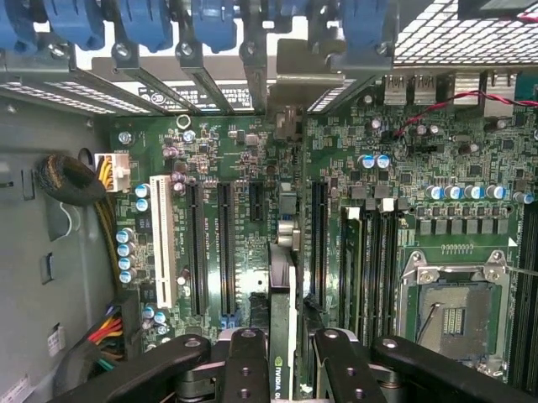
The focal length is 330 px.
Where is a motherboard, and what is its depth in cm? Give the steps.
Location: (414, 197)
Endpoints: (120, 263), (521, 232)
Size in the image = √((521 - 120)² + (263 - 232)²) = 402 px
True size ≈ 27.1 cm
Distance from the camera = focal length × true size / size in the image = 330 × 27.1 / 402 = 22.2 cm
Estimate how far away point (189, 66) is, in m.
0.107
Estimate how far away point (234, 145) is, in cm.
21.5
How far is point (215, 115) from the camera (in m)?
0.213
